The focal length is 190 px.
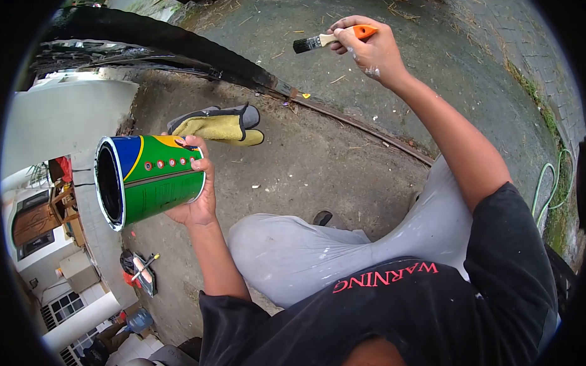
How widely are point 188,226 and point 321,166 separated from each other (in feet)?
1.652

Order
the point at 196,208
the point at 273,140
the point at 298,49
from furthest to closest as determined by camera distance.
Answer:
the point at 273,140, the point at 298,49, the point at 196,208

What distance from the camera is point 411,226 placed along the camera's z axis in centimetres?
30.5

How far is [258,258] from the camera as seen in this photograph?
31.2 centimetres

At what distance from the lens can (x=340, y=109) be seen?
661 millimetres

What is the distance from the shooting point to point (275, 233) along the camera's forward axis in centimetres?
33.7

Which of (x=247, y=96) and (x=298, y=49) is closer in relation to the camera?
(x=298, y=49)

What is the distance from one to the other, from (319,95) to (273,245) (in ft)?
1.913

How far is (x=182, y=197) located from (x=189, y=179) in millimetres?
24

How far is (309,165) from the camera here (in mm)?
688

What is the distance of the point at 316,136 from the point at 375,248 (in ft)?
1.507

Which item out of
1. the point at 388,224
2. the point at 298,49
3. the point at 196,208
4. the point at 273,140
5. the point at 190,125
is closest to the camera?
the point at 190,125

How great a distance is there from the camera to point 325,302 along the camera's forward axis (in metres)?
0.228

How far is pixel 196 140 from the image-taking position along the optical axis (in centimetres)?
22.1

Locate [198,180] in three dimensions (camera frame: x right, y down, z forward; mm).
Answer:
(-122, -4, 230)

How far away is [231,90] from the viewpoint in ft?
2.491

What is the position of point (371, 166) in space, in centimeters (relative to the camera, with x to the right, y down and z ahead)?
(27.0, -5.7, 63.2)

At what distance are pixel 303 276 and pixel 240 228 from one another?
144 mm

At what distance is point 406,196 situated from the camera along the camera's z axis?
60.5cm

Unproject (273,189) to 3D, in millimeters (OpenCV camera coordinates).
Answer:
(-74, 23, 723)

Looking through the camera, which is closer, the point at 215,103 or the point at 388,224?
the point at 388,224

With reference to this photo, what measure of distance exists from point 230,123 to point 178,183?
0.140 meters

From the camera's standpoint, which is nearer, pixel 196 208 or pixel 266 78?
pixel 196 208
